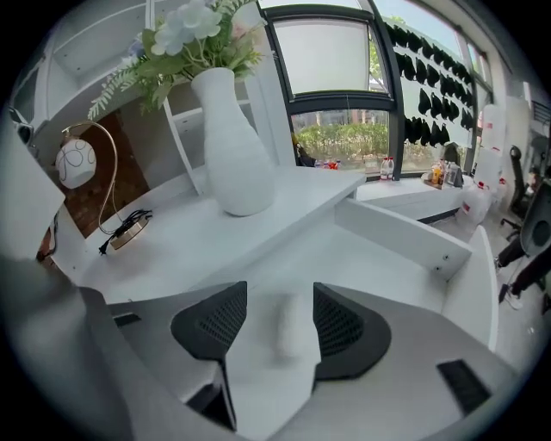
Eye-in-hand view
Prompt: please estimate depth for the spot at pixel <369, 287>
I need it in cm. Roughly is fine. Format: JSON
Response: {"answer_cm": 17}

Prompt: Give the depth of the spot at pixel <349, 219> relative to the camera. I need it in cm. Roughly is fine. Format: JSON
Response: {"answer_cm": 27}

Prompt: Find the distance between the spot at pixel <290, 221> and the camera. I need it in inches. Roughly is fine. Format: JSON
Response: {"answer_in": 6}

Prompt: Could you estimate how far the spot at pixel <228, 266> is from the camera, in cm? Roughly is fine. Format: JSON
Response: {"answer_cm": 12}

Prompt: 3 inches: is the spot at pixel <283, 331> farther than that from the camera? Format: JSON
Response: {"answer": true}

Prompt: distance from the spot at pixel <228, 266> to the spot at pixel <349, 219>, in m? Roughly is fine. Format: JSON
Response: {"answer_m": 0.27}

